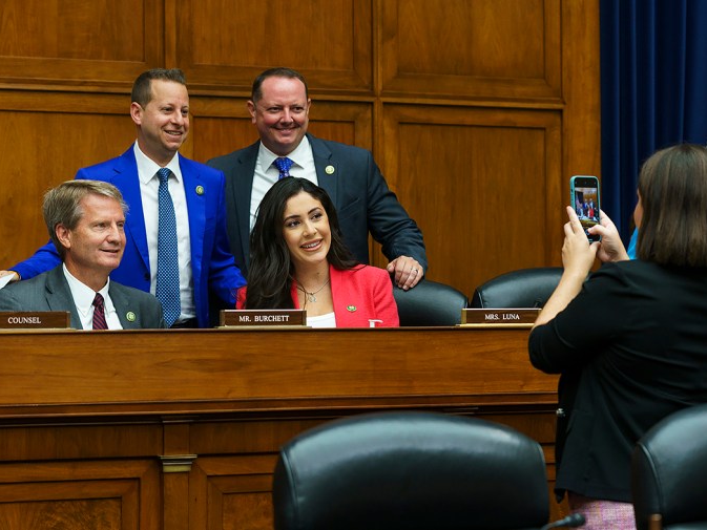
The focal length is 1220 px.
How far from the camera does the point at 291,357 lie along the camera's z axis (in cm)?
305

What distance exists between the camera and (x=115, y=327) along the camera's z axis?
3.49 metres

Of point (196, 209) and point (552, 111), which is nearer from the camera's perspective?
point (196, 209)

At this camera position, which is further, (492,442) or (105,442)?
(105,442)

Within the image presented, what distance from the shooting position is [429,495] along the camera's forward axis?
1.79m

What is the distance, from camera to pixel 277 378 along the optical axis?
3040 mm

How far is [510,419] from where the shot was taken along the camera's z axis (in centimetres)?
321

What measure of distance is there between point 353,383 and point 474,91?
8.81 feet

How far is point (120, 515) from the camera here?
2.95m

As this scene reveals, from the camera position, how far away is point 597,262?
5.78m

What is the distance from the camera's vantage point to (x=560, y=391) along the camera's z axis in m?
2.45

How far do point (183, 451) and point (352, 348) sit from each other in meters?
0.49

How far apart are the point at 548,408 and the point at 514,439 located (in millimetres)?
1408

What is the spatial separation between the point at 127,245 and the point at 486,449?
239 centimetres

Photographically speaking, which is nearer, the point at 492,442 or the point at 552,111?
the point at 492,442

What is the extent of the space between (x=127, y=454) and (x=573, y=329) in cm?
125

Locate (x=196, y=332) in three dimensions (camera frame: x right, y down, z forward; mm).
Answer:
(-383, 165, 2982)

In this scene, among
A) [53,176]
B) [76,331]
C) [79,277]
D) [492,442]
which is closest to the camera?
[492,442]

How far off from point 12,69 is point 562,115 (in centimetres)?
244

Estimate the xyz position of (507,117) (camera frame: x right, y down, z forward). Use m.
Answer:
(0.70, -0.67, 5.53)

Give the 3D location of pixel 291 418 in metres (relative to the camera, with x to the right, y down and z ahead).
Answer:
(-0.16, 0.39, 3.06)

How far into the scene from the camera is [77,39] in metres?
5.05

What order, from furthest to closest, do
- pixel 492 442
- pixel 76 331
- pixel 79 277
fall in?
pixel 79 277
pixel 76 331
pixel 492 442
